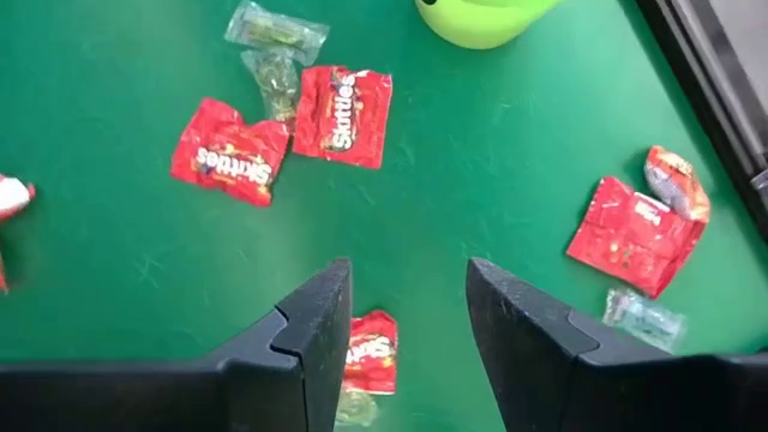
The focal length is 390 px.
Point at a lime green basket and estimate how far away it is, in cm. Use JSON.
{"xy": [478, 24], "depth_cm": 29.2}
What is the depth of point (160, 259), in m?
0.300
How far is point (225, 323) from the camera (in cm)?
30.2
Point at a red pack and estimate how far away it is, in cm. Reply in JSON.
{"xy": [342, 112], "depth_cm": 31.5}
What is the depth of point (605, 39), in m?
0.355
